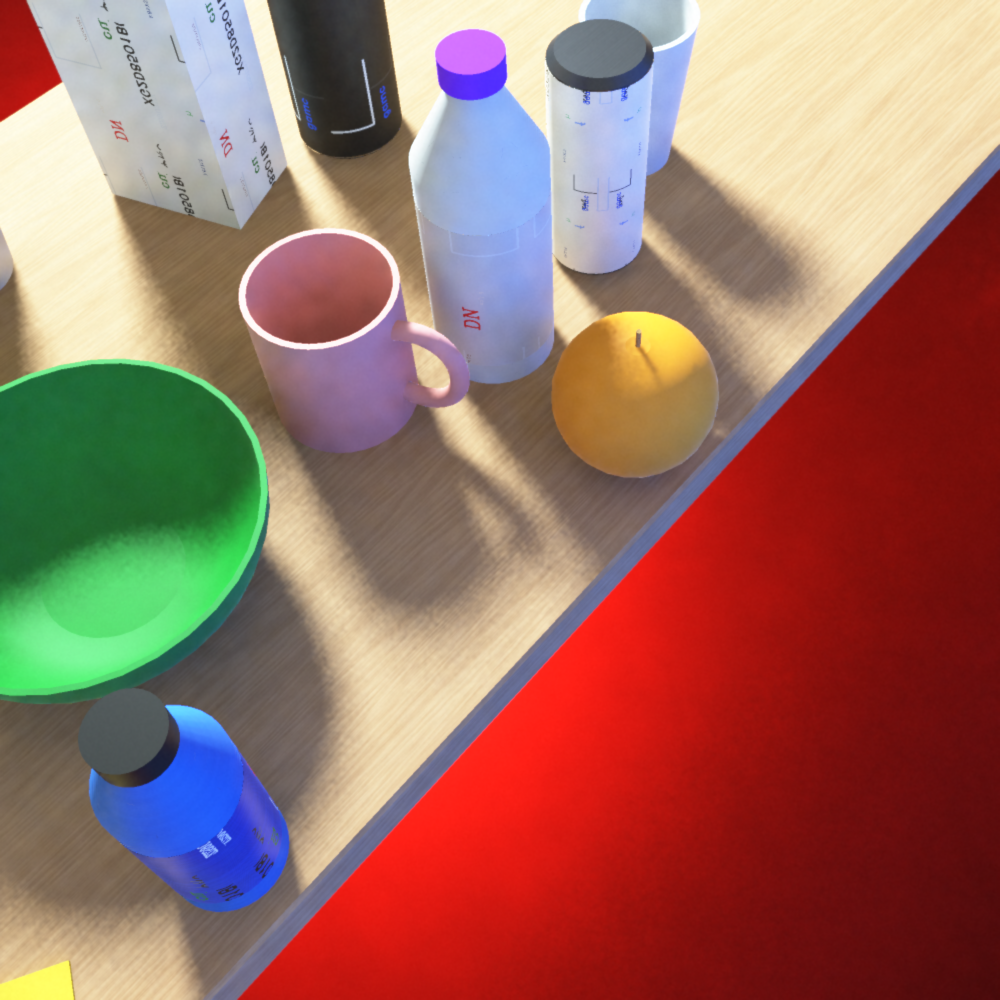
What is the true 3D distance from the mug at (353, 370) to the bottle at (182, 799) in centimetres? Just the number. -> 23
Depth of the mug at (353, 370) from the viewer in centimetres? Just the number. -> 56
What's the distance between the can at (598, 142) and the point at (509, 856) in centimetres? Just the number. -> 80
what depth is the can at (598, 142) at
Answer in centimetres. Just the number. -> 58
Figure out the depth difference between the point at (509, 856) and the closer bowl at (119, 524)
Answer in centimetres. Just the number. -> 59
So how far away from us is the bottle at (182, 799) in this picture in centimetres? Just the number. -> 40
Less than 120 cm between the lens and the point at (265, 258)? (yes/no) -> yes
